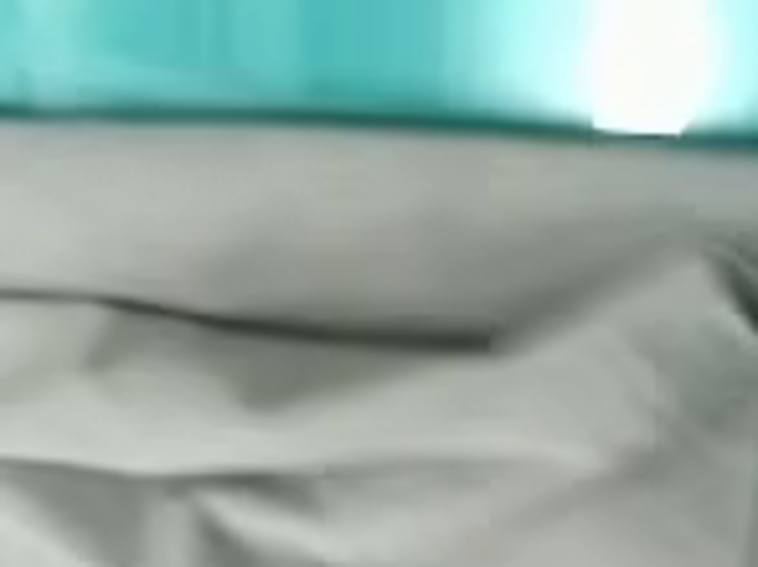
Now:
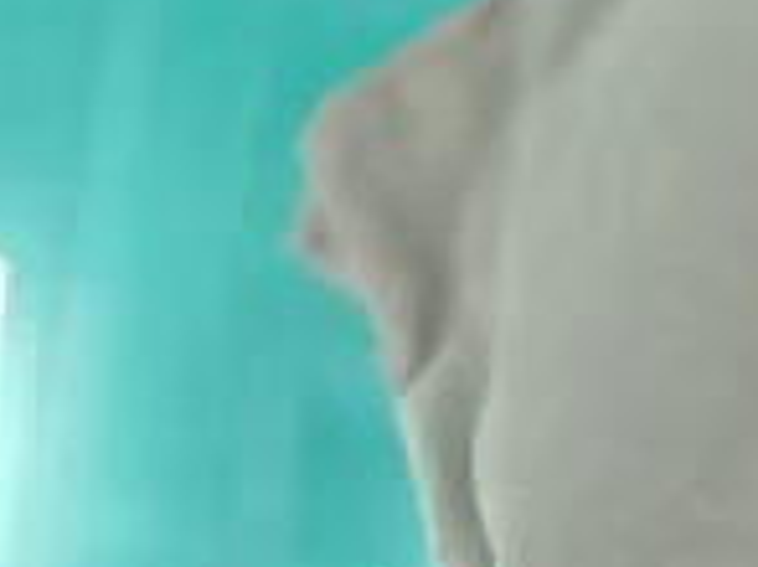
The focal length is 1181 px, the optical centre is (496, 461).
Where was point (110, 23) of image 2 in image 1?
out of view
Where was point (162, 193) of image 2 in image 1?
out of view
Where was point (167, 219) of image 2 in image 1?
out of view
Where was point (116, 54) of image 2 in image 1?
out of view
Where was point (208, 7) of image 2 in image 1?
out of view
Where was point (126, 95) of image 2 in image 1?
out of view
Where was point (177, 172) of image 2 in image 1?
out of view
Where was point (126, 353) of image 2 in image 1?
out of view
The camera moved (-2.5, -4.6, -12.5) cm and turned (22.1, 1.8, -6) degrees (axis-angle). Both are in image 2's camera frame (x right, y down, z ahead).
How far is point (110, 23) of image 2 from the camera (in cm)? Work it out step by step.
Same point in image 1: out of view, so can't triangulate
Depth by eye ≈ 37.5 cm
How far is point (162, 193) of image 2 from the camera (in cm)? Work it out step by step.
Same point in image 1: out of view, so can't triangulate
Depth by eye ≈ 37.0 cm
